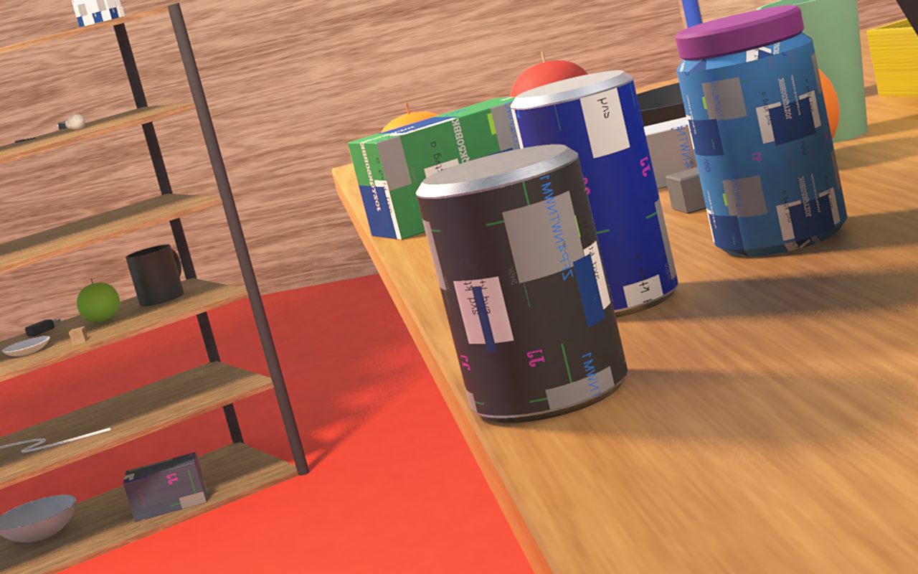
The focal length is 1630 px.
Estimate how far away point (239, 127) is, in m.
4.399
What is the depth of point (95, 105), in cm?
449.5
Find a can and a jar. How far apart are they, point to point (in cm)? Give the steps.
Can: at (523, 283), depth ≈ 69.5 cm
Jar: at (760, 132), depth ≈ 88.4 cm
Gap in the image plane ≈ 15.9 cm
Depth gap = 88.4 - 69.5 = 18.9 cm
Straight-line distance = √(gap in the image plane² + depth gap²) = √(15.9² + 18.9²) = 24.7 cm
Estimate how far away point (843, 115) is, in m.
1.189
